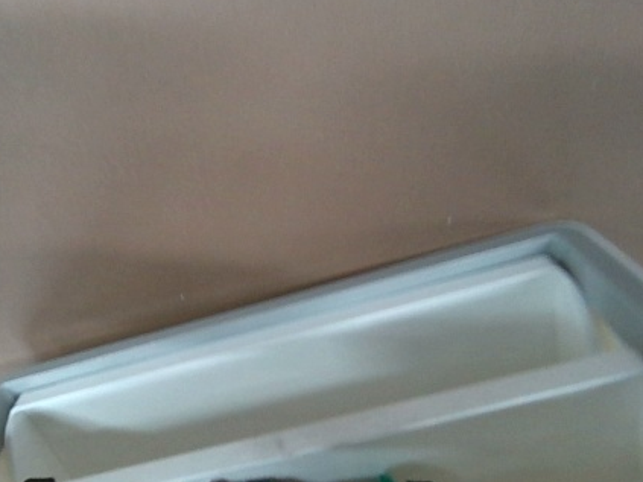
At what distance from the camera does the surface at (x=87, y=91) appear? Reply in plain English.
Measured from the camera, the surface at (x=87, y=91) is 22.9cm away.
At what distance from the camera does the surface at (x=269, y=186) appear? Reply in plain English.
Measured from the camera, the surface at (x=269, y=186) is 25.0cm away.
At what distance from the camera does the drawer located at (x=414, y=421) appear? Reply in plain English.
Measured from the camera, the drawer located at (x=414, y=421) is 19.2cm away.
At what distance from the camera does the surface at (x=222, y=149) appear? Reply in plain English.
Measured from the camera, the surface at (x=222, y=149) is 24.2cm away.
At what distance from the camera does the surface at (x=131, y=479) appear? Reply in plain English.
Measured from the camera, the surface at (x=131, y=479) is 19.6cm away.
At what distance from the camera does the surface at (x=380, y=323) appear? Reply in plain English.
Measured from the camera, the surface at (x=380, y=323) is 25.1cm away.
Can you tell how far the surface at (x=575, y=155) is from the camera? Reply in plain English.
The surface at (x=575, y=155) is at a depth of 25.2cm.
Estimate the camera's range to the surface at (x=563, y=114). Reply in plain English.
The surface at (x=563, y=114) appears at a camera distance of 24.4cm.
